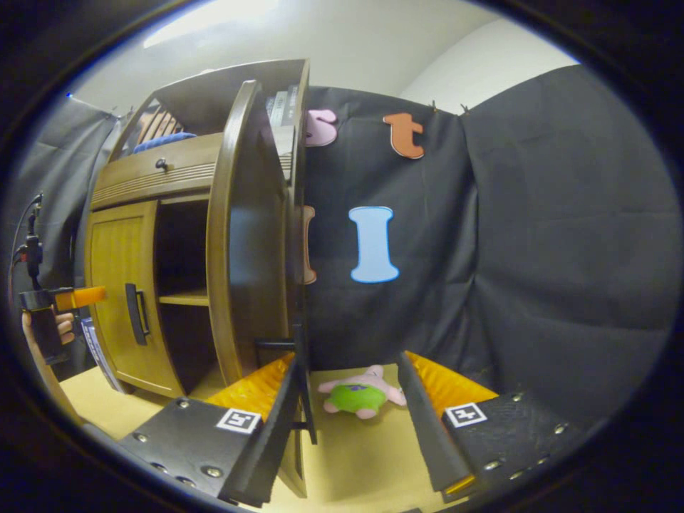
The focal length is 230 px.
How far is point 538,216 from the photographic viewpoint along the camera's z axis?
1.873 ft

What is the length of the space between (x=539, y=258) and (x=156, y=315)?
107.5 centimetres

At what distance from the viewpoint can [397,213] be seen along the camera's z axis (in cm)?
83.5

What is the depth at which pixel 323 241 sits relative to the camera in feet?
2.597

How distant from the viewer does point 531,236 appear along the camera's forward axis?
1.957 ft

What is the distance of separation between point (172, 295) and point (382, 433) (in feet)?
1.922

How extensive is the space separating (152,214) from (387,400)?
754 mm

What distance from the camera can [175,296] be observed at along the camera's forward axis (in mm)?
374

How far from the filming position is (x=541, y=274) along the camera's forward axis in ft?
1.795

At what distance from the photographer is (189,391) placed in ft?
1.179

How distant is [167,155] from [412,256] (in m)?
0.847

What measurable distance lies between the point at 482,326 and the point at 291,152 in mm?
970

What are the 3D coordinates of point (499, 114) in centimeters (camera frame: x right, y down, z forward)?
(74.5, -78.3, 68.7)

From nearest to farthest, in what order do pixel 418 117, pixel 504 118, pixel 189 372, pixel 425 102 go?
pixel 189 372, pixel 504 118, pixel 418 117, pixel 425 102

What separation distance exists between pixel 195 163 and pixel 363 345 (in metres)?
0.822

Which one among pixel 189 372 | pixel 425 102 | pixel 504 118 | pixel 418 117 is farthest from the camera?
pixel 425 102

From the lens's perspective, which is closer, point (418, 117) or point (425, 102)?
point (418, 117)

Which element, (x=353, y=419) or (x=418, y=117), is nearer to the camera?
(x=353, y=419)

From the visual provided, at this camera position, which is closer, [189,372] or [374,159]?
[189,372]

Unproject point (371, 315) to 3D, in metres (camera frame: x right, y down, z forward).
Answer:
(0.107, 0.244, 0.796)

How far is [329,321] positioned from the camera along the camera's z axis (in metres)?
0.771

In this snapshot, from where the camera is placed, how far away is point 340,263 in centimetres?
79.1

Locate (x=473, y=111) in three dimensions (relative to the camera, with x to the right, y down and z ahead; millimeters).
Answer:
(700, -895, 838)
